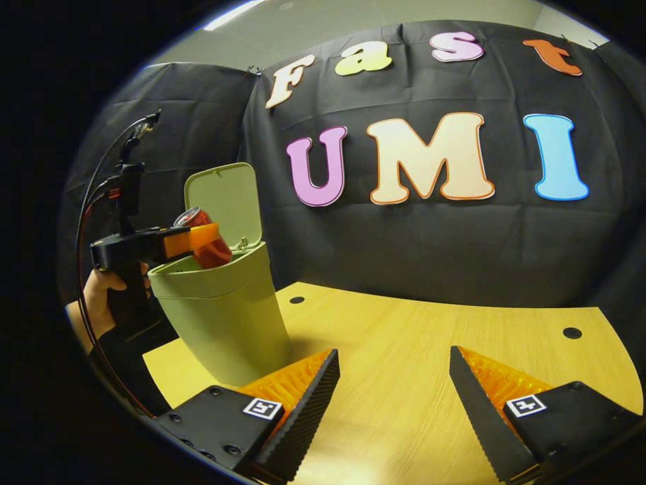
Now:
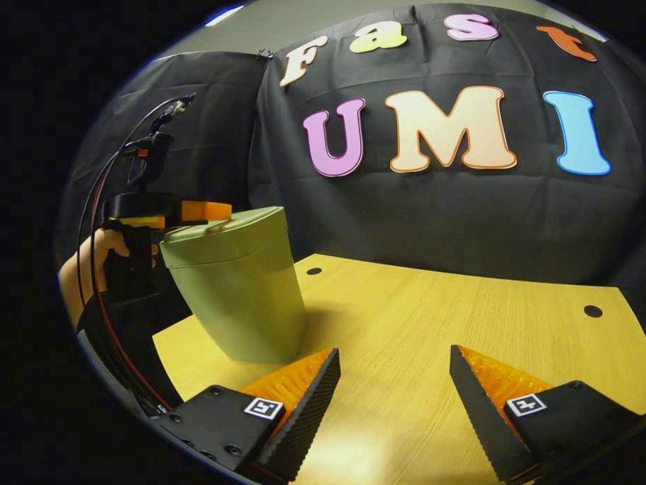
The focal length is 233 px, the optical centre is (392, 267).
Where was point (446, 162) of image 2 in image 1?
[425, 194]
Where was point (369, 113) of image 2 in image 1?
[351, 142]
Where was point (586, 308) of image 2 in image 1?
[566, 330]
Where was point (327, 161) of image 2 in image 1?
[309, 190]
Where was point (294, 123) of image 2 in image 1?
[278, 148]
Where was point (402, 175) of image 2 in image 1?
[382, 206]
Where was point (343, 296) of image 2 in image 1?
[326, 325]
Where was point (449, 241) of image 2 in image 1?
[429, 270]
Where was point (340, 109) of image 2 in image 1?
[322, 137]
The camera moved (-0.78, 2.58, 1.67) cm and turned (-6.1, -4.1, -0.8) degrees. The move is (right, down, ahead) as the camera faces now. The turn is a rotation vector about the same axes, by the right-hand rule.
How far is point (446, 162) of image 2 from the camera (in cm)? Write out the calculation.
Same point in image 1: (425, 194)
Lens distortion: too large to triangulate
Depth by eye ≈ 56.3 cm
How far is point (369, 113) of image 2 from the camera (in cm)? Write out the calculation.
Same point in image 1: (351, 142)
Lens distortion: too large to triangulate
Depth by eye ≈ 58.5 cm
